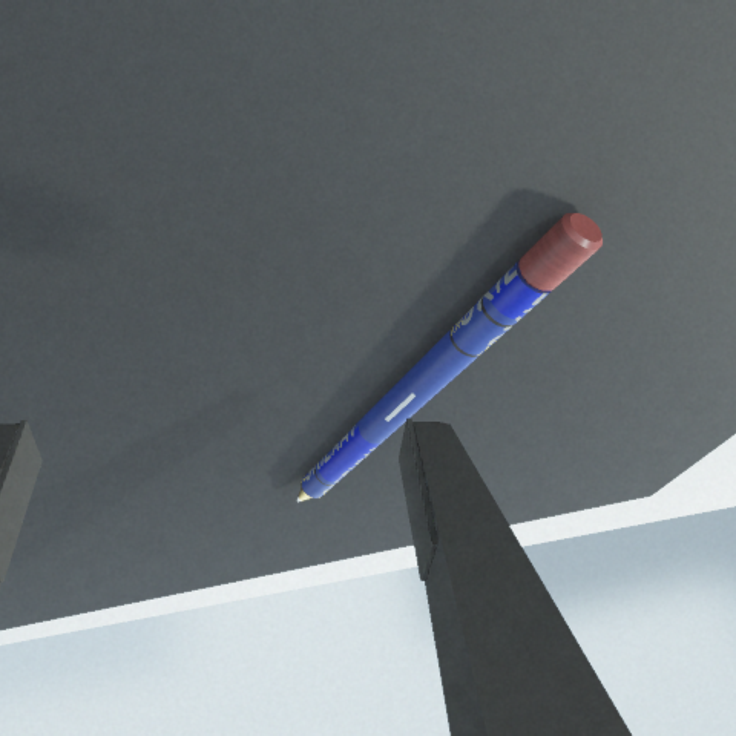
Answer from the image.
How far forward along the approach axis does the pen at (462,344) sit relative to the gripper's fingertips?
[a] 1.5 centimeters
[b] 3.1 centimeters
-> b
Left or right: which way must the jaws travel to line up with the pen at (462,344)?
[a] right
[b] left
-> a
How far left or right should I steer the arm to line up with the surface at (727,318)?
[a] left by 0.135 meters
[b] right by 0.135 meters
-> b
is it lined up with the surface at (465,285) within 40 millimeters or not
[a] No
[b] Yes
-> a
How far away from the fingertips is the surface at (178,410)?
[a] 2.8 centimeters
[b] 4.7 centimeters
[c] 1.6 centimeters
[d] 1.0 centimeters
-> b
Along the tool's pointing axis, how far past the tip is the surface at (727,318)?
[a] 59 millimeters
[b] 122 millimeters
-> a
